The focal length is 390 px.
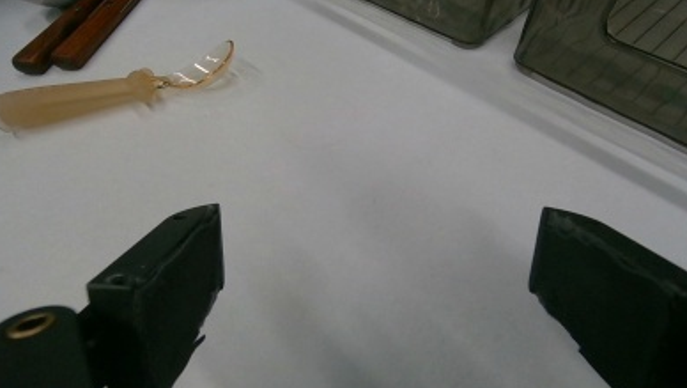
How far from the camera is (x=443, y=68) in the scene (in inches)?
8.28

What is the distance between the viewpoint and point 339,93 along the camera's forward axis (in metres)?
0.204

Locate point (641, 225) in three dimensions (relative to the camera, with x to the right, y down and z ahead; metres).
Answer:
(0.113, 0.012, 0.147)

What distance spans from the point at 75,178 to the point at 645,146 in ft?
0.858

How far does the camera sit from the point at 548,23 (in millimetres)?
180

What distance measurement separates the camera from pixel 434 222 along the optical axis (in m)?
0.154

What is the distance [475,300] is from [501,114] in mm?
97

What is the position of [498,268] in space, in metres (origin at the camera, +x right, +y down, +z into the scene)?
(0.056, 0.027, 0.141)

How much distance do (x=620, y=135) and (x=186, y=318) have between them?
0.192 metres

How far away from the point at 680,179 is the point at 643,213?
2.6 cm

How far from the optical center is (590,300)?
0.075 m

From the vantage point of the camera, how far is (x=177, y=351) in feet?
0.228

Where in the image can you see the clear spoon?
(108, 87)

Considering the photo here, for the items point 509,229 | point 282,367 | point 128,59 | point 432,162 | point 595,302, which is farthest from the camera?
point 128,59

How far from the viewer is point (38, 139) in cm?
19.9

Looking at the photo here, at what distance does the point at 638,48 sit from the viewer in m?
0.160

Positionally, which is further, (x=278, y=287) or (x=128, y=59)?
(x=128, y=59)

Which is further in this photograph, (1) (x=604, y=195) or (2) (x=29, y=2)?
(2) (x=29, y=2)
